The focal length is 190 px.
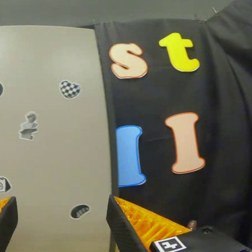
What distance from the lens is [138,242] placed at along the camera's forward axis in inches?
3.33

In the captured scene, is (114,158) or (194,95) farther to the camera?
(194,95)

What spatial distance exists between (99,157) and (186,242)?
0.358 m

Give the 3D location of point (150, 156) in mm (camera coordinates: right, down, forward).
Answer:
(128, 169, 915)

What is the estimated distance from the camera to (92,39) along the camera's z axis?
464 millimetres

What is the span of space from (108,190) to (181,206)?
645 mm

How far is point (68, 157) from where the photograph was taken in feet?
1.263

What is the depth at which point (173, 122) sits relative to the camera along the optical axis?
955mm

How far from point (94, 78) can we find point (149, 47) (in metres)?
0.736

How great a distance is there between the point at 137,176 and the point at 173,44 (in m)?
0.889

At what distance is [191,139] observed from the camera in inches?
37.13

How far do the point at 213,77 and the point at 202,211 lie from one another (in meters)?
0.830

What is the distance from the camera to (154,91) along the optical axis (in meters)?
0.975

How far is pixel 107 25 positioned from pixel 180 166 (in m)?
1.027

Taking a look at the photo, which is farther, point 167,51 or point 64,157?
point 167,51

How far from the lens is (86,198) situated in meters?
0.392

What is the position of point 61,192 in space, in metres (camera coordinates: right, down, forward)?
(-0.131, 0.169, 0.366)

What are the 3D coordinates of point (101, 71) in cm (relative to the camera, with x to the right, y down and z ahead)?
(-5.7, -15.7, 45.7)

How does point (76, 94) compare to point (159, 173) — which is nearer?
point (76, 94)

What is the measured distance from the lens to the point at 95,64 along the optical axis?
0.453 metres

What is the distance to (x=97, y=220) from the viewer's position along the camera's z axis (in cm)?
39.9
